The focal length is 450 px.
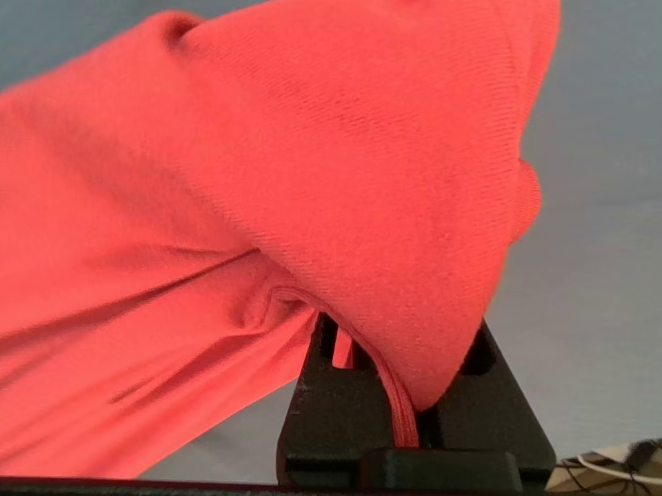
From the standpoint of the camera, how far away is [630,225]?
20.4cm

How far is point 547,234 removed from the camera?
7.94 inches

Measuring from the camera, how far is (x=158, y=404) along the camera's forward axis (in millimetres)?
176

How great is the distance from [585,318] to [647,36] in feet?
0.433

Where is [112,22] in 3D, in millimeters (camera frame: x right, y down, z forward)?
(-81, -84, 167)

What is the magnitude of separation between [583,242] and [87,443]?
0.233 metres

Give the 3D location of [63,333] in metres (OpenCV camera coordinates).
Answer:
(-0.104, 0.033, 0.175)

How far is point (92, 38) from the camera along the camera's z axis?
0.551 ft

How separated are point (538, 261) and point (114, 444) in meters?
0.200

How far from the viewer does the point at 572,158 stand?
19.3 centimetres

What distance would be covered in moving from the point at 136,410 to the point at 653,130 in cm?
25.5

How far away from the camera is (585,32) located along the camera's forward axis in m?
0.180

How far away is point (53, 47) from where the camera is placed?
16.8 cm

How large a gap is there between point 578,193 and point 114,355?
0.688 ft

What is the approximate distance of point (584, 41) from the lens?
0.594 feet

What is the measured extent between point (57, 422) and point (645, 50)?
292 millimetres

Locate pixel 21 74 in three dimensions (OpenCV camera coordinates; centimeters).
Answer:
(-11.6, -6.5, 16.9)

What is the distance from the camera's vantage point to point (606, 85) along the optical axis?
18.6cm
